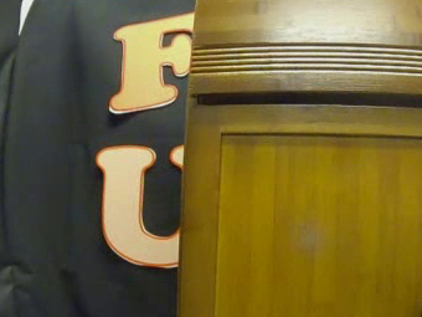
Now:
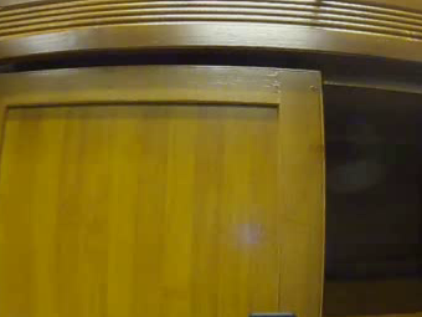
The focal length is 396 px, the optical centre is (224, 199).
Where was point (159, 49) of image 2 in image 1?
[342, 92]
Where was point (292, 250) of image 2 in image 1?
out of view
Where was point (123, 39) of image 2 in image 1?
[314, 83]
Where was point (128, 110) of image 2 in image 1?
[326, 140]
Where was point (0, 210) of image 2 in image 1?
[219, 219]
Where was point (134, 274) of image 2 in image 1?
[334, 266]
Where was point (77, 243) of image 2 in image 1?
[289, 243]
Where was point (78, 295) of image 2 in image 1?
[288, 284]
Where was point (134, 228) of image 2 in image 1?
[335, 231]
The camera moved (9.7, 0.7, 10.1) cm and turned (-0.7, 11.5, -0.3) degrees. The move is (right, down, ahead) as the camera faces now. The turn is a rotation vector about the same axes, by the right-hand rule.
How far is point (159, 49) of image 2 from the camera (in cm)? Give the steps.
In image 1: (342, 92)
Lens distortion: too large to triangulate
Estimated depth ≈ 28.0 cm
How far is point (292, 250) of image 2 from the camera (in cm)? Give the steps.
In image 1: out of view, so can't triangulate
Estimated depth ≈ 28.0 cm
